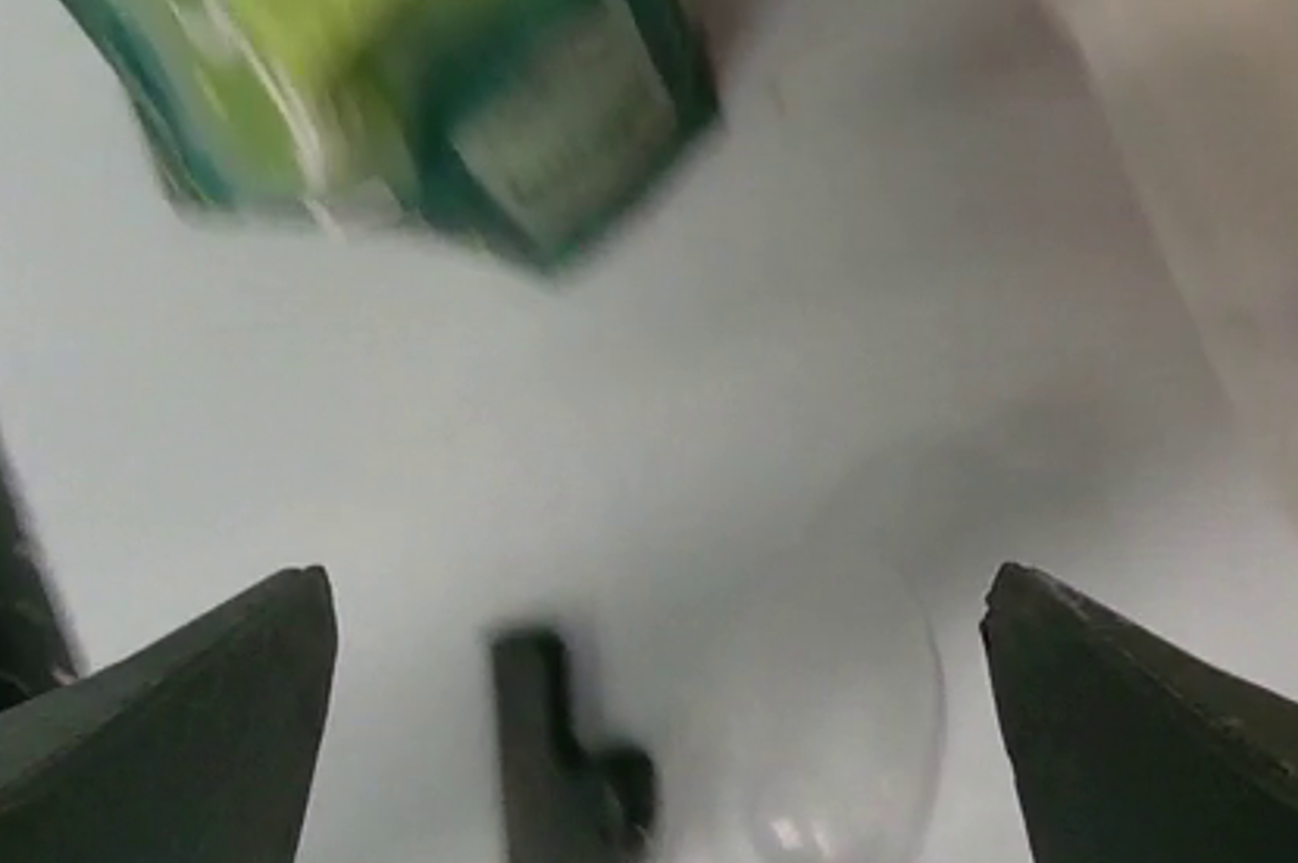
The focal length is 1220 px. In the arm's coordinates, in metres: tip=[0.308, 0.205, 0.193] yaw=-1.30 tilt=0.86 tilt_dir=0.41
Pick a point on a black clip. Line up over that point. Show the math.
Black clip: at (573, 808)
Where the gripper would land: (763, 477)
Offset right in the image ~ -0.051 m
Offset up in the image ~ -0.089 m
Image right, in the arm's axes = (cos(yaw), sin(yaw)) = (cos(-1.30), sin(-1.30)) = (0.267, -0.964)
Image up, in the arm's axes = (-sin(yaw), cos(yaw)) = (0.964, 0.267)
Move = offset right * image right + offset up * image up = -0.051 * (0.267, -0.964) + (-0.089) * (0.964, 0.267) = (-0.099, 0.025) m
Target = tip + move = (0.308, 0.205) + (-0.099, 0.025) = (0.209, 0.230) m
Length of the move = sqrt((-0.099)**2 + 0.025**2) = 0.102 m
Lined up before the move (within 0.02 m)? 0.102 >= 0.02, so no
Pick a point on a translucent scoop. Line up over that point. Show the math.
Translucent scoop: at (802, 764)
Where the gripper would land: (763, 477)
Offset right in the image ~ 0.010 m
Offset up in the image ~ -0.079 m
Image right, in the arm's axes = (cos(yaw), sin(yaw)) = (cos(-1.30), sin(-1.30)) = (0.267, -0.964)
Image up, in the arm's axes = (-sin(yaw), cos(yaw)) = (0.964, 0.267)
Move = offset right * image right + offset up * image up = 0.010 * (0.267, -0.964) + (-0.079) * (0.964, 0.267) = (-0.073, -0.031) m
Target = tip + move = (0.308, 0.205) + (-0.073, -0.031) = (0.235, 0.174) m
Length of the move = sqrt((-0.073)**2 + (-0.031)**2) = 0.079 m
Lined up before the move (within 0.02 m)? 0.079 >= 0.02, so no
